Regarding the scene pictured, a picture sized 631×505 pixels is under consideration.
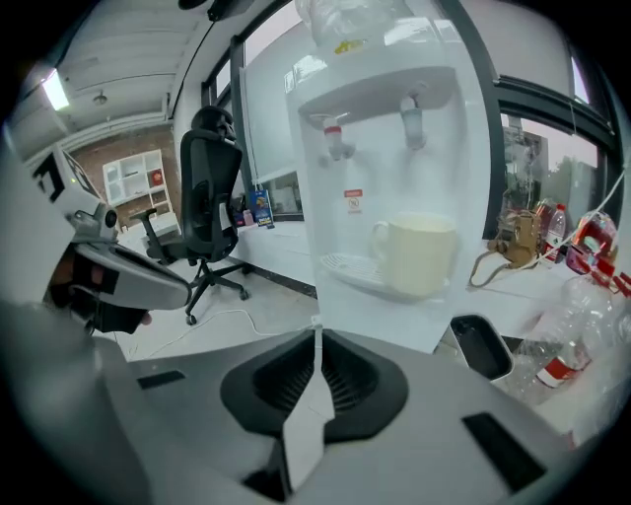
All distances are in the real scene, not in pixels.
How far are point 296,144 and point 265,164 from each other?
45.57 inches

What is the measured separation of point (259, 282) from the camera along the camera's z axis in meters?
1.11

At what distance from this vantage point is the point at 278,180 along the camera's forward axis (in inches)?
45.36

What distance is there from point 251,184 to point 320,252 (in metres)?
1.33

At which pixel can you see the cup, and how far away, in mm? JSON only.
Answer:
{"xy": [419, 255], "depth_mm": 143}

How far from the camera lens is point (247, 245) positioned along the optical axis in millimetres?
1128

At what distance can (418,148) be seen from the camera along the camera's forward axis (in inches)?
6.19

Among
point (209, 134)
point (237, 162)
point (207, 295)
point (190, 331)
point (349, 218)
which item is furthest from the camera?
point (207, 295)

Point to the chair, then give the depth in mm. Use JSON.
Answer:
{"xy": [212, 208], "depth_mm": 722}

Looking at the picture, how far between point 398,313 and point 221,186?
3.488 feet

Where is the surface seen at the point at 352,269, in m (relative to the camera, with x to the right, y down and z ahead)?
(0.061, 0.027, 0.257)

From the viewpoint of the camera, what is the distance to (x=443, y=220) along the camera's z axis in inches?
6.30

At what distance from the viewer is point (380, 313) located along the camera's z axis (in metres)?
0.28

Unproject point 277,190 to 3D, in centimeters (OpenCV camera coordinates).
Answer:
(-34.8, -55.5, 121.4)

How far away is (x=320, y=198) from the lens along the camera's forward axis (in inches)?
10.77

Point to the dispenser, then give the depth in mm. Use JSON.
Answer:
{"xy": [394, 159], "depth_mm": 184}

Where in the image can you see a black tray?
(483, 346)

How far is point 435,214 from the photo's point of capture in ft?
0.57

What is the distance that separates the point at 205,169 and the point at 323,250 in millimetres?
786

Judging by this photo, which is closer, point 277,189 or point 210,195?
point 210,195

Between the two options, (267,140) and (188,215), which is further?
(267,140)
